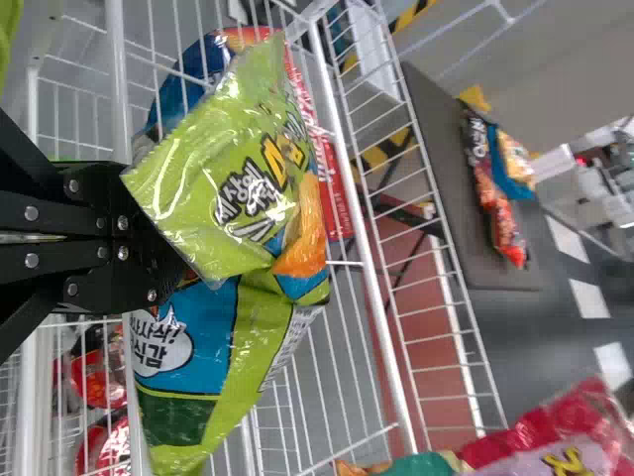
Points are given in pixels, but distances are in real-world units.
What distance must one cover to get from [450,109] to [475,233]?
0.527m

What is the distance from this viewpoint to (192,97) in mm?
449

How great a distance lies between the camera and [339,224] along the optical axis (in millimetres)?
432

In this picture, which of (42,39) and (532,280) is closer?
(42,39)

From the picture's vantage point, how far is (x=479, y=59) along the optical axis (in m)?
1.665

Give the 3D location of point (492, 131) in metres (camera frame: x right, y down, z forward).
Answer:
(0.629, -0.384, 1.426)

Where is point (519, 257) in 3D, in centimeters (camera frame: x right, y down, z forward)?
(63.0, 6.9, 123.5)

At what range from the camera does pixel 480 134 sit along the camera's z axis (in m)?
1.389

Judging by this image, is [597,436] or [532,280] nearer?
[597,436]

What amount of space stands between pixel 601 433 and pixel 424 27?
2.018m

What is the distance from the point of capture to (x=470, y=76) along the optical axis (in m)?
1.696

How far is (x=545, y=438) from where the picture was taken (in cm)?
28.2

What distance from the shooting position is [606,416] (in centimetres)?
27.6

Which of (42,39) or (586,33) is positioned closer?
(42,39)

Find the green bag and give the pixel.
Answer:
[227, 178]

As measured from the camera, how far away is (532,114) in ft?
5.844

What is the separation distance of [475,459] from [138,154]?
467 mm

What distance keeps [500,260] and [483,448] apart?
1053 millimetres
